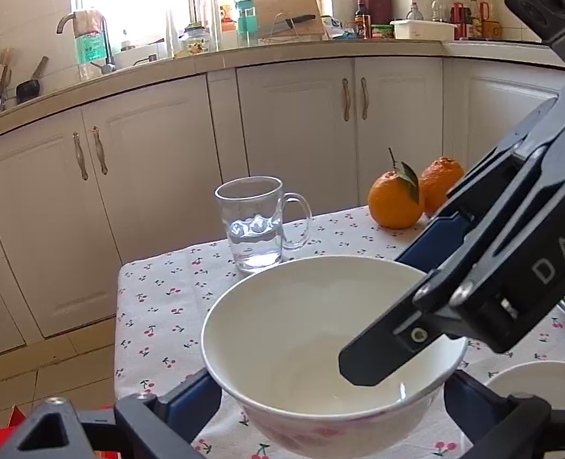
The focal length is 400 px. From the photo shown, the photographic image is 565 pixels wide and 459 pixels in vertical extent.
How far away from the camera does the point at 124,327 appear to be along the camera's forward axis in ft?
1.311

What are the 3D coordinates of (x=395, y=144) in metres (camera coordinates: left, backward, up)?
(-0.392, -1.353, 0.308)

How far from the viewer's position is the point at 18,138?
0.930m

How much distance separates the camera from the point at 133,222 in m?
1.151

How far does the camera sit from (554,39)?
0.361 ft

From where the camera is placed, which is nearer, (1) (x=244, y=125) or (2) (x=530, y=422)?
(2) (x=530, y=422)

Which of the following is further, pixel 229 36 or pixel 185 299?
pixel 229 36

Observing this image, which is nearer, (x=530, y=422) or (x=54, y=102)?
(x=530, y=422)

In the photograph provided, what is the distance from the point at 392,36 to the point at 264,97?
0.680m

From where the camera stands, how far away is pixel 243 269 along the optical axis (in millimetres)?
483

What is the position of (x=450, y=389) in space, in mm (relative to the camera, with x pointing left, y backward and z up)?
(-56, -117, -53)

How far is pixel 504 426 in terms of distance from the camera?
0.071m

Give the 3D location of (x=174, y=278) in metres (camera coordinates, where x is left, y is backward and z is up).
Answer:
(0.136, -0.483, -0.059)

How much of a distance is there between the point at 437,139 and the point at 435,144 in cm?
2.2

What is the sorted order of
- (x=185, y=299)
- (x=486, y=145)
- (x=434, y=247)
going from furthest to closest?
(x=486, y=145)
(x=185, y=299)
(x=434, y=247)

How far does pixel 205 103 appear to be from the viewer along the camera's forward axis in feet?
3.611

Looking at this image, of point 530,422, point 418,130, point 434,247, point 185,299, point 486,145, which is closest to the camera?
point 530,422

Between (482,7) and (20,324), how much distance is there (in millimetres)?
2201

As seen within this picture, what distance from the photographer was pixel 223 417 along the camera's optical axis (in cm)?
27.5

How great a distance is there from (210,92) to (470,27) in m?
1.141

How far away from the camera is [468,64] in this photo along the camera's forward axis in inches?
45.82

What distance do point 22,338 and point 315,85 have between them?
1282mm

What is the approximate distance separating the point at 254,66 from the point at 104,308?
89.0cm
